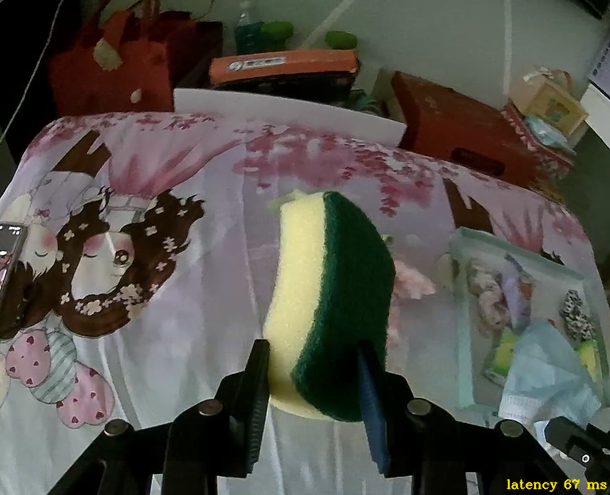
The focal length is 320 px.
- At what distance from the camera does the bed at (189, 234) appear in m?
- 0.327 metres or so.
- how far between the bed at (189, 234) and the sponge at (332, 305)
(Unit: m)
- Looks like 0.255 metres.
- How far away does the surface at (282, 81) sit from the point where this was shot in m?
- The depth is 0.473 metres.
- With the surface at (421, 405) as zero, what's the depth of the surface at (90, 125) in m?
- by 0.339 metres
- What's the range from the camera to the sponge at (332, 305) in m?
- About 0.114 metres from the camera.
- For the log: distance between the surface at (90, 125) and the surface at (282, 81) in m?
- The distance is about 0.336 metres.
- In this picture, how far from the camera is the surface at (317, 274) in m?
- Around 0.120 metres.
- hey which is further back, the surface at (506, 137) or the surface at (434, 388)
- the surface at (506, 137)
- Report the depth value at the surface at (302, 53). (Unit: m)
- Roughly 0.431 metres from the viewpoint.
